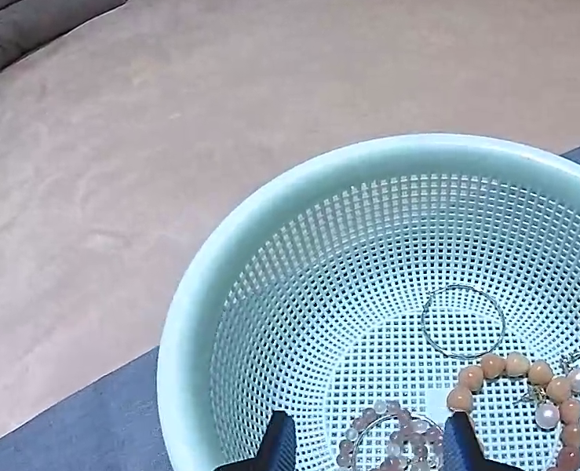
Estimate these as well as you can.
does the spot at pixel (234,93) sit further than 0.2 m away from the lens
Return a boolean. True
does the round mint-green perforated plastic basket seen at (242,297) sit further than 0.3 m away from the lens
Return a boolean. False
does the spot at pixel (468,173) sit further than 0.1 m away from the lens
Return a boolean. True
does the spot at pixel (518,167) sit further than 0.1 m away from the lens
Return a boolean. True
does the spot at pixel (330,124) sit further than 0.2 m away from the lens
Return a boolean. True
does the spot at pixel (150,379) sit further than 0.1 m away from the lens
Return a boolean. True
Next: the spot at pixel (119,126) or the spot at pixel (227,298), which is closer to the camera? The spot at pixel (227,298).
